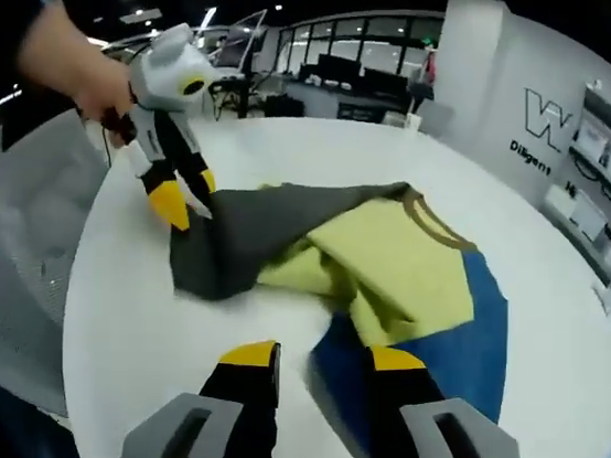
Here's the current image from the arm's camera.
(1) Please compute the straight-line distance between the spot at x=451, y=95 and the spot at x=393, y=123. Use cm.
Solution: 76.6 centimeters
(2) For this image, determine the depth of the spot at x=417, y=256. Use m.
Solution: 0.241 meters
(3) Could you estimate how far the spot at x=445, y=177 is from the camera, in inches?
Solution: 19.8 inches
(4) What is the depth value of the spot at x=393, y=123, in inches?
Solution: 83.8 inches
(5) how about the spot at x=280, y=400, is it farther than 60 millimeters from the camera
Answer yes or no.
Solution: Yes
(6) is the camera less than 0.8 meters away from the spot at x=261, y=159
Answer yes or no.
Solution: Yes
